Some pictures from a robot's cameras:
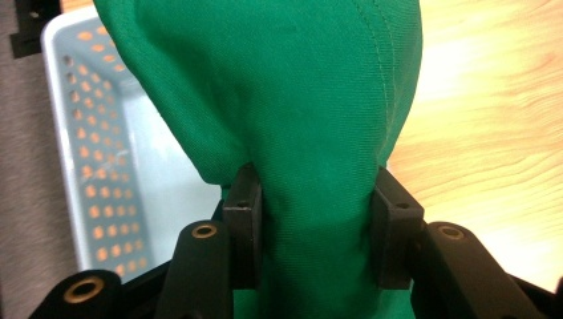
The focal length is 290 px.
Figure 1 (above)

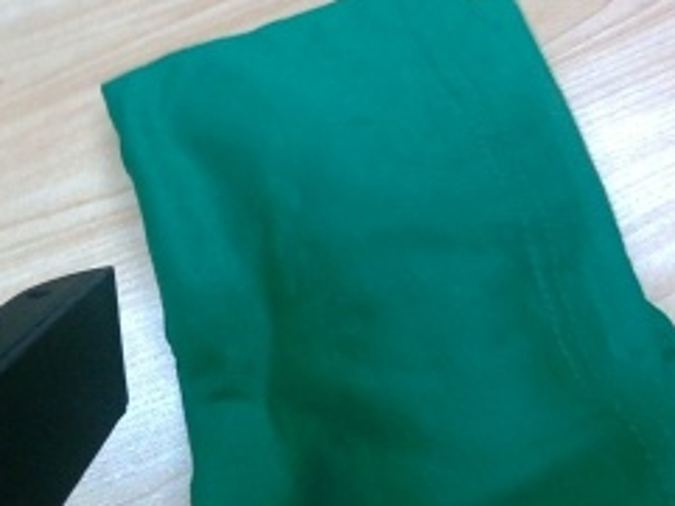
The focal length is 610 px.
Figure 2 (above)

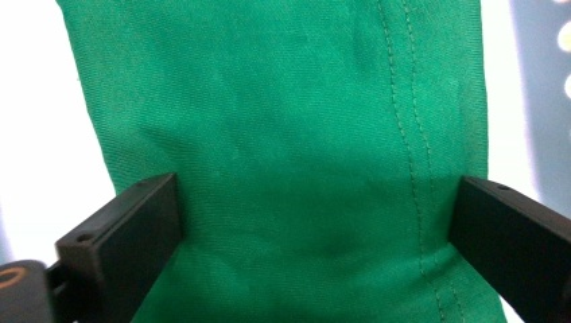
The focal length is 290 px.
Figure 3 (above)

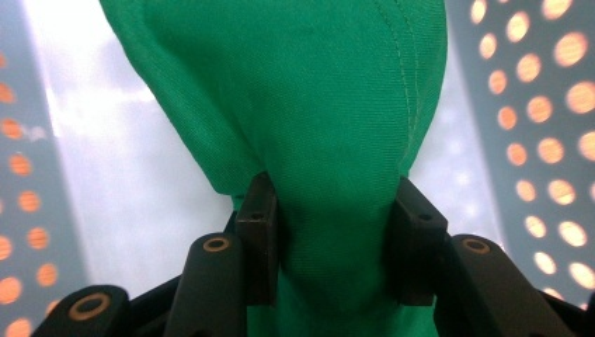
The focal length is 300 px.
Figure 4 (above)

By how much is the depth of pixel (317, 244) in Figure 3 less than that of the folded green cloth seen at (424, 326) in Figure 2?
3.2 centimetres
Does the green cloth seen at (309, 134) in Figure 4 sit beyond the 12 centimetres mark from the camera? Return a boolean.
false
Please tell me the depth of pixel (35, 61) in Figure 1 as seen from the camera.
roughly 100.5 centimetres
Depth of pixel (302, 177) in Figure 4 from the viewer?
roughly 8.0 centimetres
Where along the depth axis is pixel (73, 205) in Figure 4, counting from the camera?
roughly 14.3 centimetres
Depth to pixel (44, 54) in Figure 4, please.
roughly 14.5 centimetres
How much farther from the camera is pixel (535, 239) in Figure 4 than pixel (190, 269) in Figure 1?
6.8 centimetres
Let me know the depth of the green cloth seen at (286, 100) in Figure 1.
roughly 7.5 centimetres
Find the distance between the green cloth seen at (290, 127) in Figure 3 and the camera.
roughly 8.1 centimetres
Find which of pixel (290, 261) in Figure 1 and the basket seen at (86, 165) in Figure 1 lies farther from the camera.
the basket seen at (86, 165) in Figure 1
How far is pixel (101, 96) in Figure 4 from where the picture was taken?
roughly 14.5 centimetres
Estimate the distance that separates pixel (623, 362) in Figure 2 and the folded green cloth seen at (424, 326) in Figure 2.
roughly 4.0 centimetres
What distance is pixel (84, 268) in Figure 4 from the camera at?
roughly 14.1 centimetres
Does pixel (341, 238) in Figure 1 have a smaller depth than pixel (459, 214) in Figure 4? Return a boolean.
true
